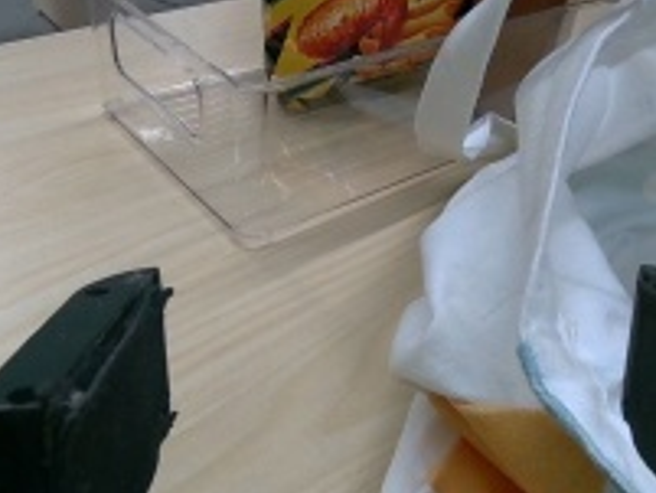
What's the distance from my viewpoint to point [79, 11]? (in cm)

183.0 cm.

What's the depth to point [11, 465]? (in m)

0.063 m.

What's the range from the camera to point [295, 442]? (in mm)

238 mm.

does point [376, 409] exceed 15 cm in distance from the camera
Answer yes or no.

Yes.

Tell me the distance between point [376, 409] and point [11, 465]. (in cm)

19.8 cm.

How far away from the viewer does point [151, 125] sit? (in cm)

38.7 cm.

